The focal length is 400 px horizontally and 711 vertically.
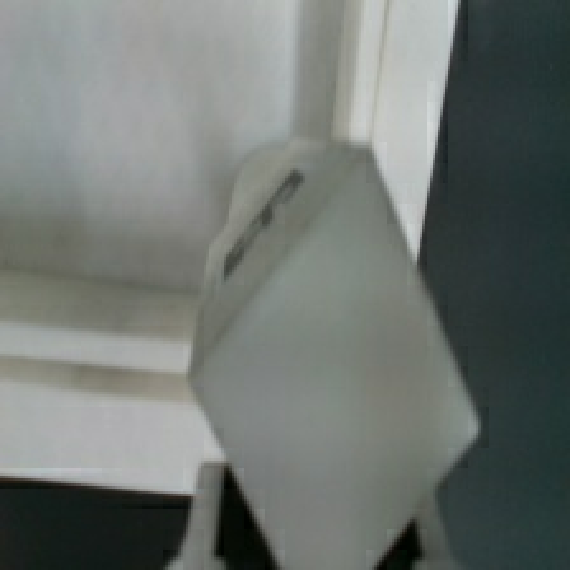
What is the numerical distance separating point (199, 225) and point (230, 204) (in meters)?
0.012

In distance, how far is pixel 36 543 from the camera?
0.173m

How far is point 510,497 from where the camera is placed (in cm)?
19.5

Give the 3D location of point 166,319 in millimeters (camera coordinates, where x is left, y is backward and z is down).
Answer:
(42, -139, 8)

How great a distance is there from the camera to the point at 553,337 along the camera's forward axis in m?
0.180

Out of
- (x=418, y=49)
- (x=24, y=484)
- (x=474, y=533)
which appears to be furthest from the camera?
(x=474, y=533)

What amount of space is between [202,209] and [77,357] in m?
0.050

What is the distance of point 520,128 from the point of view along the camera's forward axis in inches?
6.24

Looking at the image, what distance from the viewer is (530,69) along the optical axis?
0.154 meters

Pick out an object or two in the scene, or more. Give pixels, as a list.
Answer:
- leg [332,357]

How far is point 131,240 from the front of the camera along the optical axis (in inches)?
5.87

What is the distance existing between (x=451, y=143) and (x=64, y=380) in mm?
146

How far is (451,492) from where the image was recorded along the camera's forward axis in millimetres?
191

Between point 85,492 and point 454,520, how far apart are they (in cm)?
16.8

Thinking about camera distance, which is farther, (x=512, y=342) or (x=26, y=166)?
(x=512, y=342)

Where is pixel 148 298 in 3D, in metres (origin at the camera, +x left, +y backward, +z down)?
(0.051, -0.146, 0.004)

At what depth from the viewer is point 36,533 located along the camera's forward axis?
171 mm

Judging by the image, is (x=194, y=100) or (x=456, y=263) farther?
(x=456, y=263)
